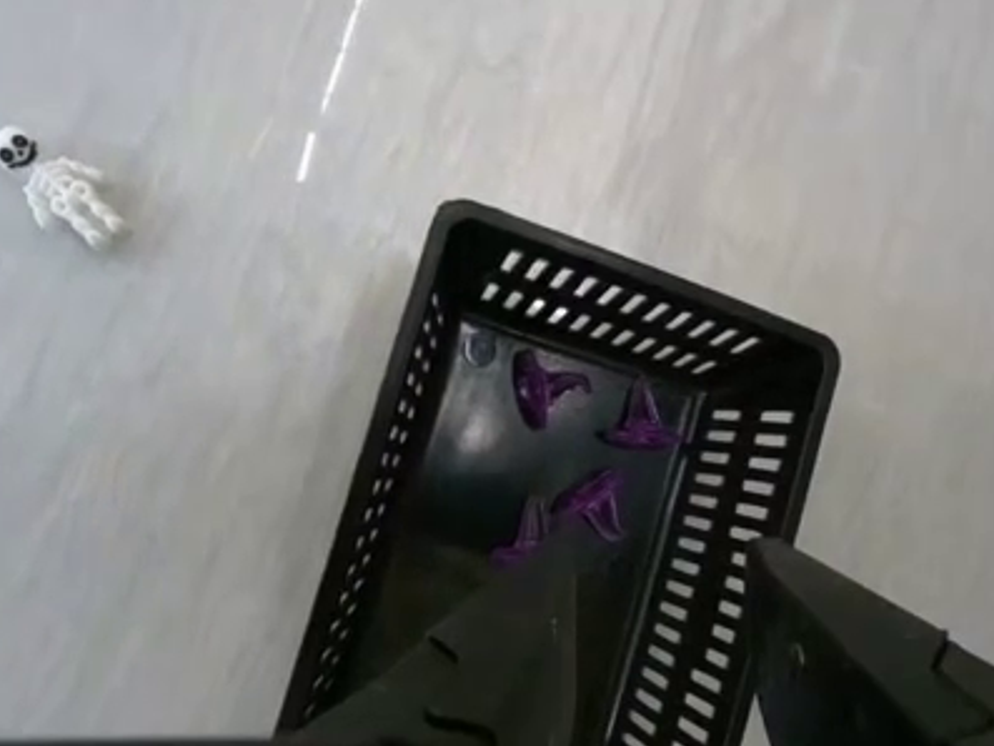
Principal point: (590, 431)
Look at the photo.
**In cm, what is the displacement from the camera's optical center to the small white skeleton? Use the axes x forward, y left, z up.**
(20.4, 13.4, 5.9)

